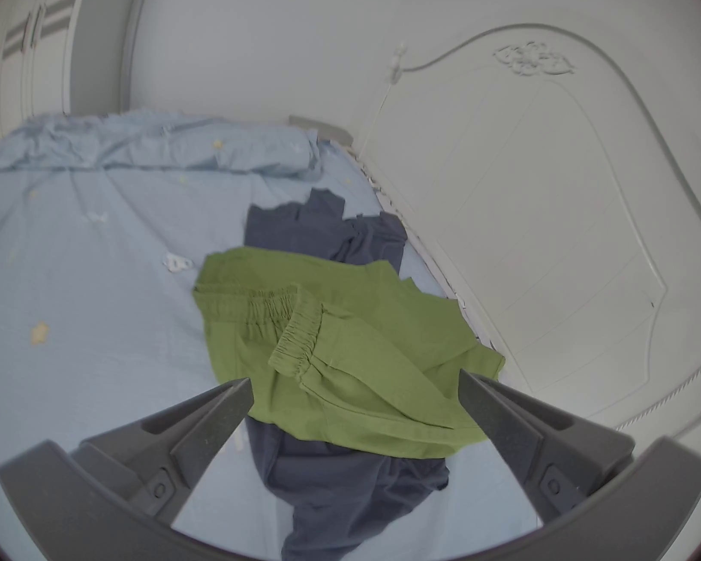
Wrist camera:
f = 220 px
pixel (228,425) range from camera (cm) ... 6.9
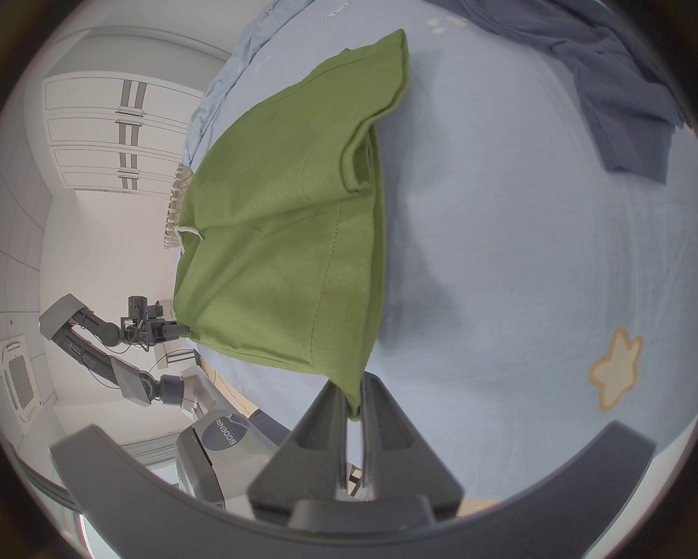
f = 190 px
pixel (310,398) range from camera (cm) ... 13.9
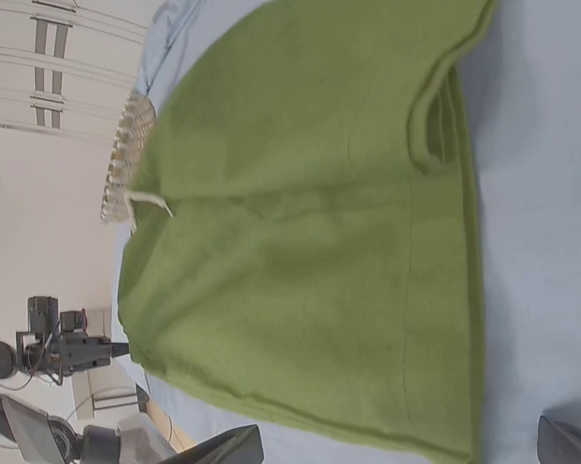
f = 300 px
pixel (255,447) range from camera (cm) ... 8.6
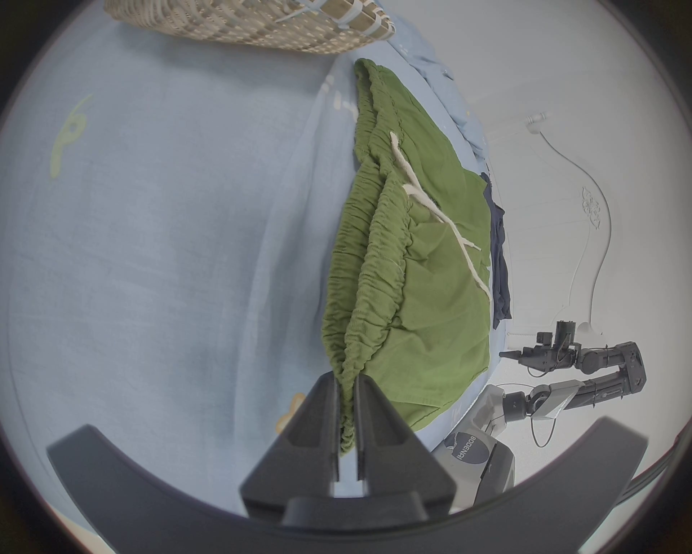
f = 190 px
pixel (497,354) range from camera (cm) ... 57.0
